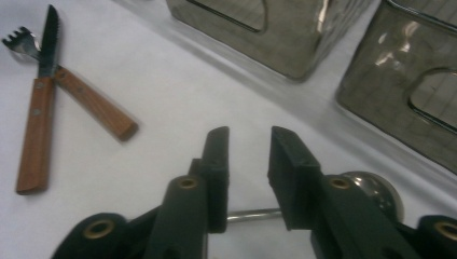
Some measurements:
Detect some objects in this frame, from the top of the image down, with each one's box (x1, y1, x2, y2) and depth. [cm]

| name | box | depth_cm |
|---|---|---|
| metal mesh basket | [337, 0, 457, 174] | 11.4 |
| metal mesh basket | [167, 0, 371, 80] | 14.4 |
| wooden handled knife | [16, 5, 59, 194] | 15.9 |
| metal ladle | [227, 172, 404, 223] | 13.4 |

